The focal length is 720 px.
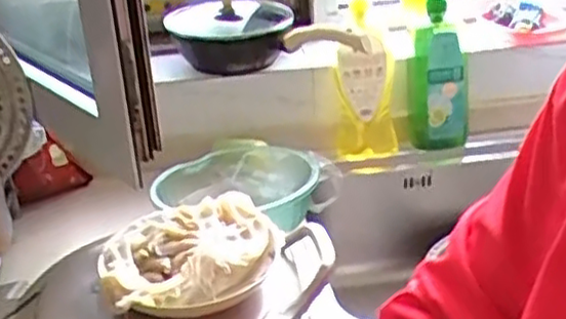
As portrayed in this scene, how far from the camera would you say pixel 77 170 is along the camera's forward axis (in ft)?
3.395

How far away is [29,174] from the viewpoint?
0.946 metres

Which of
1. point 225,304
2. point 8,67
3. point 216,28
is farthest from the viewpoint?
point 216,28

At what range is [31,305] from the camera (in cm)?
71.3

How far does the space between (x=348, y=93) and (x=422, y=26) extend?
6.52 inches

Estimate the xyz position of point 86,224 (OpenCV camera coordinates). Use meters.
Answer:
(-0.292, 0.096, 1.076)

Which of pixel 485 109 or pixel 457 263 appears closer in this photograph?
pixel 457 263

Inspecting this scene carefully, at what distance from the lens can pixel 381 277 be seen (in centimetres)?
108.3

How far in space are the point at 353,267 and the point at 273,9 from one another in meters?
0.420

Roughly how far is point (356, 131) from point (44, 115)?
44.3cm

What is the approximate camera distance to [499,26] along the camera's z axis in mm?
1215

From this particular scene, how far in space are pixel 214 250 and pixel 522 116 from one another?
65.1 centimetres

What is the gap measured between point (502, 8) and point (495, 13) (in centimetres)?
1.6

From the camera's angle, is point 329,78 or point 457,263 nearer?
point 457,263

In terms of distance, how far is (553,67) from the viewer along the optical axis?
45.29 inches

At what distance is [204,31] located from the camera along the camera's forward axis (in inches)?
40.50

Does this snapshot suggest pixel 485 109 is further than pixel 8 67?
Yes

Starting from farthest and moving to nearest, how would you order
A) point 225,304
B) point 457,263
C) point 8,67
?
point 8,67 > point 225,304 > point 457,263

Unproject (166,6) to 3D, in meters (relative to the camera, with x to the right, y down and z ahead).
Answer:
(-0.173, -0.228, 1.072)

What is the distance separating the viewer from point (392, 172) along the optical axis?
3.511 feet

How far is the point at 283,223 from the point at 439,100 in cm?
35.8

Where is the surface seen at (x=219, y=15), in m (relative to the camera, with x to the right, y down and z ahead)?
(-0.093, -0.212, 1.059)

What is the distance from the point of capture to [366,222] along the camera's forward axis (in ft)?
3.492
